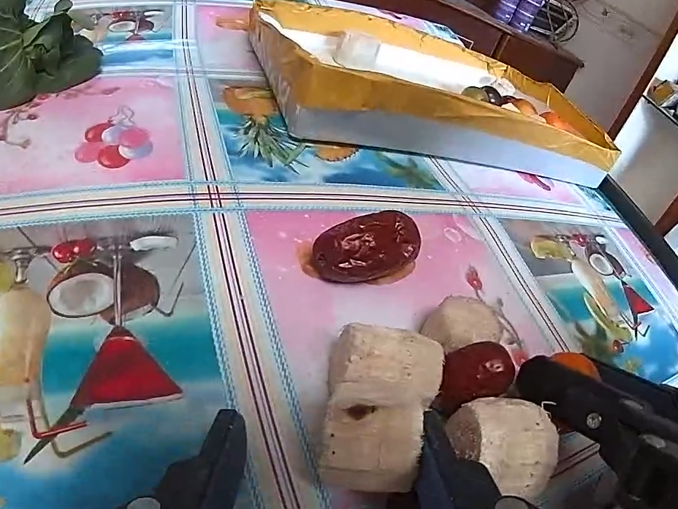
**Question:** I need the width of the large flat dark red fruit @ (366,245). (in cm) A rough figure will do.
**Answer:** Maybe 3 cm.

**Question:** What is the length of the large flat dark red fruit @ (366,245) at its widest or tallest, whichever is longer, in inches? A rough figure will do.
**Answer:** Best guess, 2 in.

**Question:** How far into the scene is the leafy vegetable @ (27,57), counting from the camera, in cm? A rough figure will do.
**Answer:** It's 20 cm away.

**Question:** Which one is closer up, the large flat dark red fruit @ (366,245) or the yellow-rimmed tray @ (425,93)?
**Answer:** The large flat dark red fruit sits closer.

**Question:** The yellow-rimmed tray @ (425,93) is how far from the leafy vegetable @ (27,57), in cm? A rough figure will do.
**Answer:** Somewhere around 25 cm.

